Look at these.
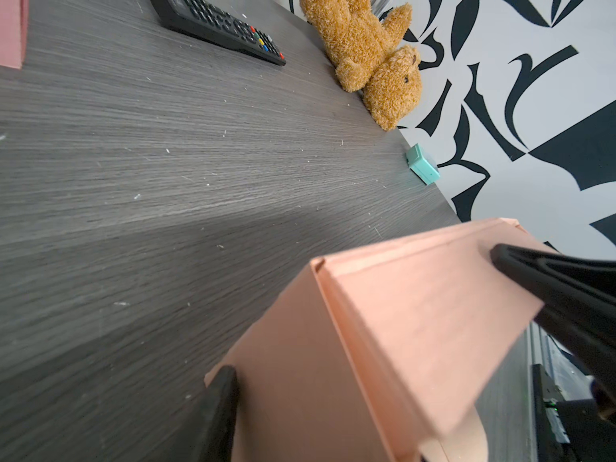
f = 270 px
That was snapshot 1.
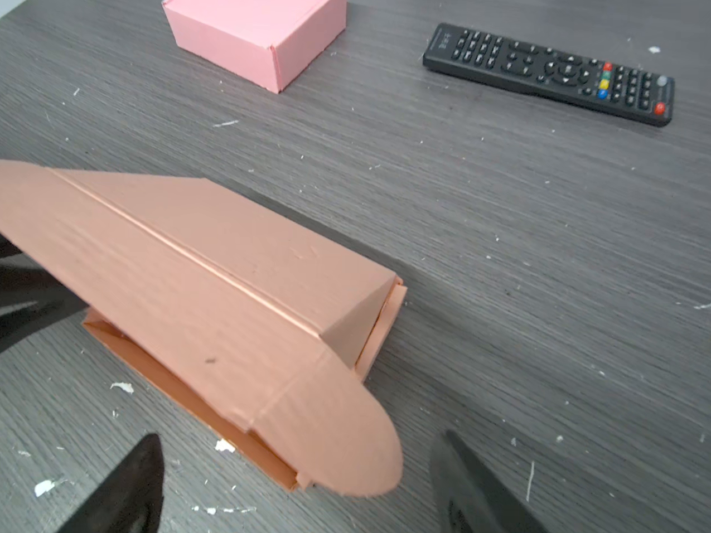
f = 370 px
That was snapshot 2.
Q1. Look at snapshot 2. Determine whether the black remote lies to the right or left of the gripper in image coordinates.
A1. right

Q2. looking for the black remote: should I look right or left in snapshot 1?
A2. left

